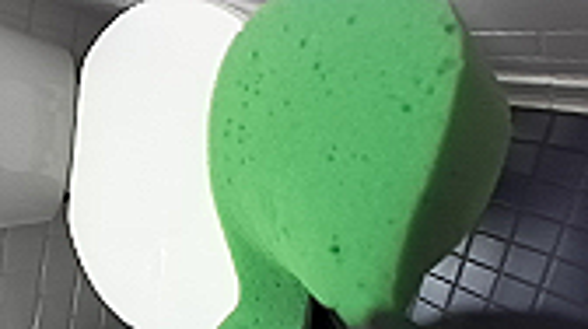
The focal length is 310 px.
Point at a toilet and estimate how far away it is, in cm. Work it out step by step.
Position in the image: (36, 75)
Endpoints: (36, 40), (36, 222)
Size in pixels = 222 - 40 = 182 px
Actual size ≈ 32.7 cm
Distance = focal length · actual size / size in pixels = 310 · 32.7 / 182 = 55.7 cm
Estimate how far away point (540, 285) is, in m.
0.470
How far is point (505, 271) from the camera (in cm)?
50.0
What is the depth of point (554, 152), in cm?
46.3
